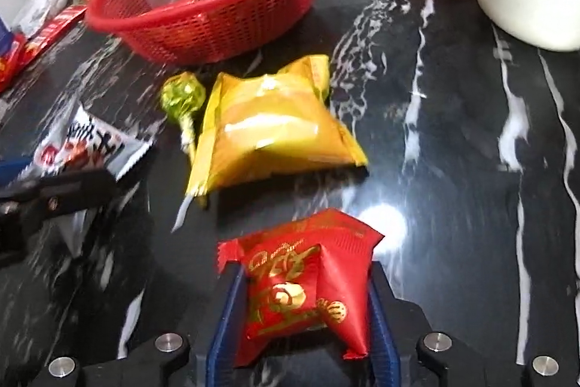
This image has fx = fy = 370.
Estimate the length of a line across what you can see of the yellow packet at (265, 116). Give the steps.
Actual size ≈ 4.3 cm
Edges: (258, 77), (276, 173)
Apparent size = sqrt((276 - 258)^2 + (173 - 77)^2) = 98 px
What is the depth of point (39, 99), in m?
0.258
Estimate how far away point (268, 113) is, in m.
0.148
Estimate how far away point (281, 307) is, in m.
0.107
